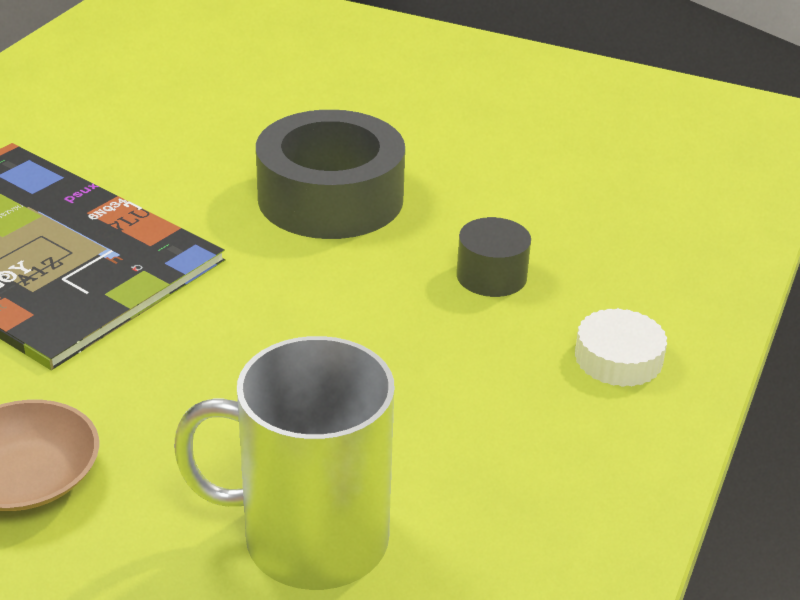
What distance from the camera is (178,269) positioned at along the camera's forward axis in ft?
3.041

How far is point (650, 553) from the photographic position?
736mm

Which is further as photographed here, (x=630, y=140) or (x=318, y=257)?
(x=630, y=140)

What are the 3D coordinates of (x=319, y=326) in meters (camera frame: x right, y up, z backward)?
(-0.055, -0.018, -0.894)

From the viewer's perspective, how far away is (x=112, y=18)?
4.195ft

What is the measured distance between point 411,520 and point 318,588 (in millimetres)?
74

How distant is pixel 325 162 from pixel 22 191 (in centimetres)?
23.8

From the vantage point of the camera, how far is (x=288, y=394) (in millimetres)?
721

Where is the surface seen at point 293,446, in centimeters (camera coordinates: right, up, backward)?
(-5.3, -7.3, -64.5)

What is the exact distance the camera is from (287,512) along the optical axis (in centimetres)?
67.5

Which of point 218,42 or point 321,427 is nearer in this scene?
point 321,427

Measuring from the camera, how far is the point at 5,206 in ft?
3.234

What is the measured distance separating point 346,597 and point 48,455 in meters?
0.208

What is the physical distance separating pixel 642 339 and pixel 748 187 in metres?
0.260

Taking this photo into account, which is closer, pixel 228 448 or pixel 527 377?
pixel 228 448

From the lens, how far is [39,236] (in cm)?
95.5

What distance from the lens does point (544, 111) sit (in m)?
1.152

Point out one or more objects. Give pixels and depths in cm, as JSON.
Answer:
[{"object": "cylinder", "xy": [493, 256], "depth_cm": 90.8}, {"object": "cap", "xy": [620, 347], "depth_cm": 85.4}]
